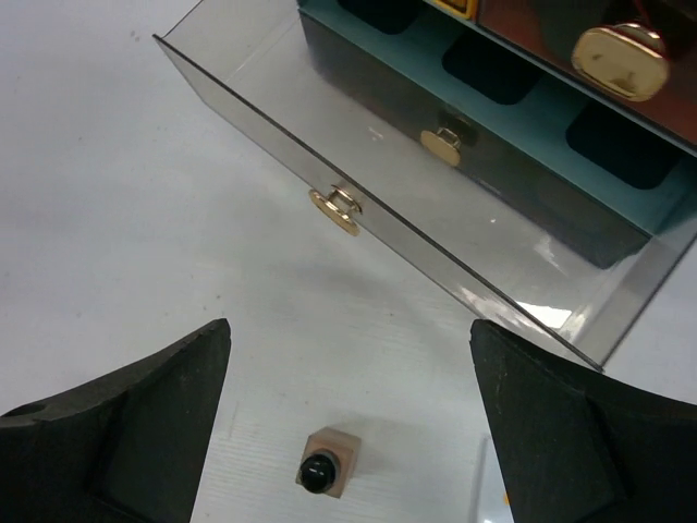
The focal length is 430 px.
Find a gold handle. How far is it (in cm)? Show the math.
Position in the image: (621, 57)
Opposite edges: (582, 35), (666, 80)
Size in pixels = √((666 - 582)² + (80 - 35)²) = 95 px
True size ≈ 3.9 cm
Distance = focal length · true size / size in pixels = 430 · 3.9 / 95 = 17.7 cm
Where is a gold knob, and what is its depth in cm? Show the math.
Position in the image: (443, 142)
Opposite edges: (425, 131), (459, 154)
Size in pixels = √((459 - 425)² + (154 - 131)²) = 41 px
True size ≈ 3.4 cm
Distance = focal length · true size / size in pixels = 430 · 3.4 / 41 = 35.7 cm
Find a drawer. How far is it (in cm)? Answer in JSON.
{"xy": [473, 185], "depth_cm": 38.5}
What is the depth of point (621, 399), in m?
0.076
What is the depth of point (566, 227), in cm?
33.9
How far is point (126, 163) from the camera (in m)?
0.429
